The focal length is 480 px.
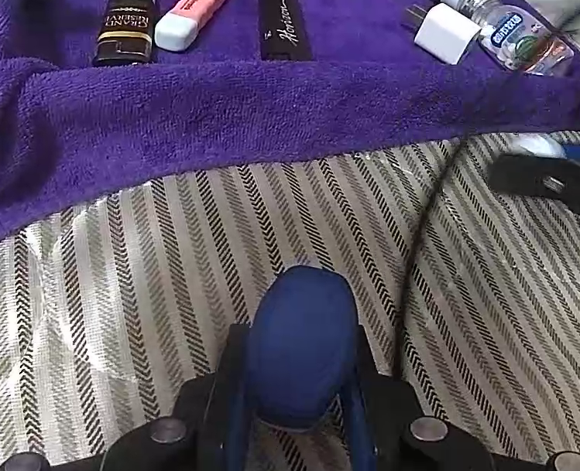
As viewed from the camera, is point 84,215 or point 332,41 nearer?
point 84,215

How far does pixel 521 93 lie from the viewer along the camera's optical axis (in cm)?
20.1

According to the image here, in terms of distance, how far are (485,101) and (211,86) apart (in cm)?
12.4

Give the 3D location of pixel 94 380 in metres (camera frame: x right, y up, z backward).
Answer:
(-0.051, -0.038, -0.113)

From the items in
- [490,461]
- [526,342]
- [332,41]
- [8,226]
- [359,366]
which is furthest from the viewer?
[332,41]

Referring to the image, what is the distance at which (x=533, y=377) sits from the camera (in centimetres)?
14.6

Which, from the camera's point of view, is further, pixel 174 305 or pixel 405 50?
pixel 405 50

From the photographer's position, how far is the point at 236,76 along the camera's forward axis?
14.1 cm

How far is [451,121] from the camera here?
0.195 m

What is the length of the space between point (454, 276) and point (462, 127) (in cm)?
7.7

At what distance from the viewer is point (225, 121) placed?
0.150 meters

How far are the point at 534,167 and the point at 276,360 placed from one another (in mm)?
140

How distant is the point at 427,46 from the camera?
0.245 m

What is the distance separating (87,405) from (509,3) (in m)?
0.357

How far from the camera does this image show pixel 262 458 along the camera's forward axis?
112 mm

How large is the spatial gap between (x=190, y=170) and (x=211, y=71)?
0.119 ft

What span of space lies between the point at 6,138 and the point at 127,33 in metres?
0.086

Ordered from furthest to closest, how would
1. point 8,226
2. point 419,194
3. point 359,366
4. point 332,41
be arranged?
point 332,41
point 419,194
point 8,226
point 359,366

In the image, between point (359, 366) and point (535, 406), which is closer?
point (359, 366)

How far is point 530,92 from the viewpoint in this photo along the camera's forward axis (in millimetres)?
202

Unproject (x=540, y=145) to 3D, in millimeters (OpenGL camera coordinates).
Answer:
(126, 44, -213)

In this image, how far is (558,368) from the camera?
15.0 centimetres

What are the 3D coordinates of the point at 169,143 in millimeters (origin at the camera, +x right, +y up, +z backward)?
(-39, 29, -147)
